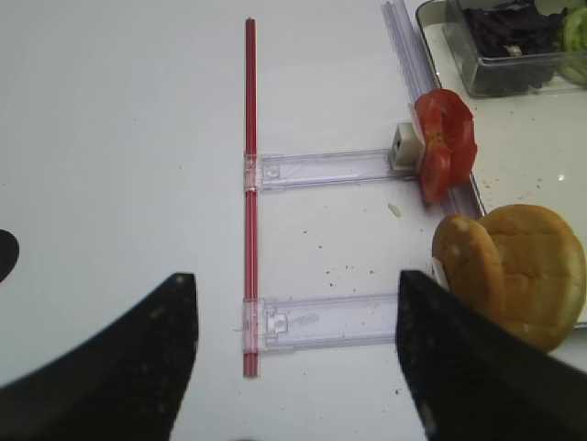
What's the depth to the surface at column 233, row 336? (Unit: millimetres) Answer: 327 mm or so.
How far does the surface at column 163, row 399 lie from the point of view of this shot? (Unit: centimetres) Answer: Somewhere near 9.5 cm.
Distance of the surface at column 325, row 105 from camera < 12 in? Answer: no
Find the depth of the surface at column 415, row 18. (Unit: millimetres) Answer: Approximately 517 mm.
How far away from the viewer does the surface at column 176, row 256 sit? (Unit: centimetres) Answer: 36.5 cm or so.
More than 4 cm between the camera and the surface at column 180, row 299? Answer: yes
